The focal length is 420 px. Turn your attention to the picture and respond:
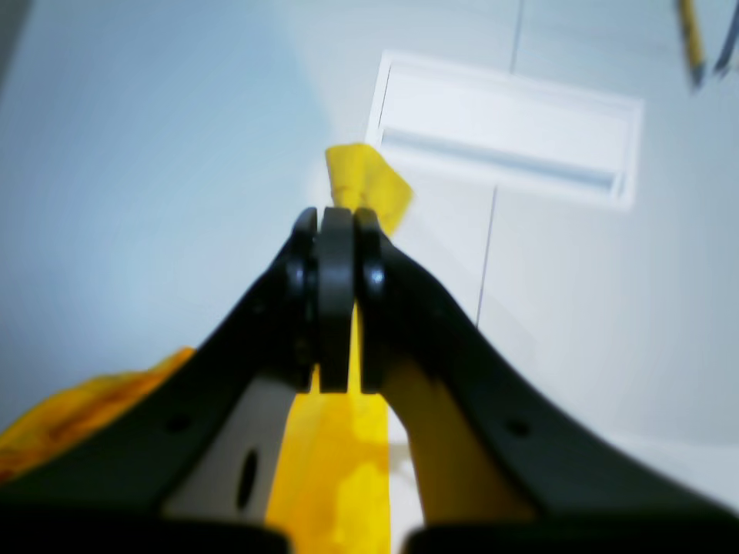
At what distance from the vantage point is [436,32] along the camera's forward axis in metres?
0.400

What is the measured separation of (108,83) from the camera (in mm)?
354

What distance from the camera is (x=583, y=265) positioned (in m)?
0.374

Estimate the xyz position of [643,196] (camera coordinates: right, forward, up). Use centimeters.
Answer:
(24.2, 38.7, 7.1)

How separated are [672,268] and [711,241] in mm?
46

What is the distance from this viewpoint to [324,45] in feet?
1.260

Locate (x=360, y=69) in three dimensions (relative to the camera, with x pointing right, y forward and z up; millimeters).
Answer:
(-9, 384, 189)

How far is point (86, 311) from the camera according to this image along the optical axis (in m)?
0.323

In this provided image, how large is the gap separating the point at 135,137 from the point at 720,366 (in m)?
0.541

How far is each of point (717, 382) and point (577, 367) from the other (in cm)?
12.6

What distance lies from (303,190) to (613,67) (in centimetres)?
31.3

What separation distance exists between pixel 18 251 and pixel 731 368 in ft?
1.991

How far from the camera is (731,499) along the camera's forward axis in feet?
1.186

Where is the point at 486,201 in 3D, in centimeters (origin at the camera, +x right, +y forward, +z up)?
(10.0, 37.1, 6.5)

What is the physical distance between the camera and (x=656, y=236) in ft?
1.259

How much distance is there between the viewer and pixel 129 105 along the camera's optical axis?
0.353 metres

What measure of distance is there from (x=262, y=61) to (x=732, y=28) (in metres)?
0.462

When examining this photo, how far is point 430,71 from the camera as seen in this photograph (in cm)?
38.8
